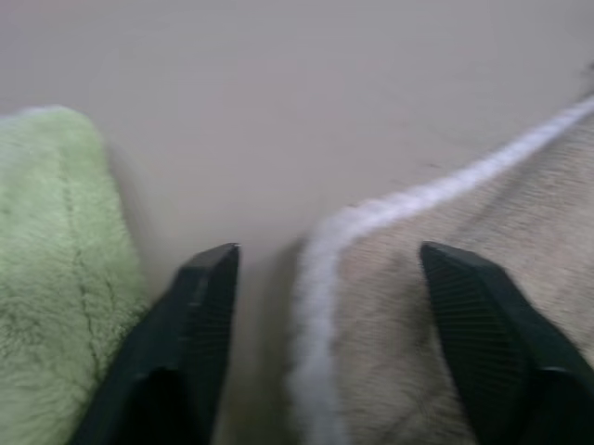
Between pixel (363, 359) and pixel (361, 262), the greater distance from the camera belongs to pixel (361, 262).
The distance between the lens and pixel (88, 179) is 10.3 cm.
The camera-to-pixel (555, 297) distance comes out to 10.0 cm.
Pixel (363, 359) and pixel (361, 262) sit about 3.0 cm from each other.
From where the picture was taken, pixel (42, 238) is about 8.5 cm away.
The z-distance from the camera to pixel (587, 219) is 11.5 cm.
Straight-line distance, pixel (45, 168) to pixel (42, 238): 2.9 cm.
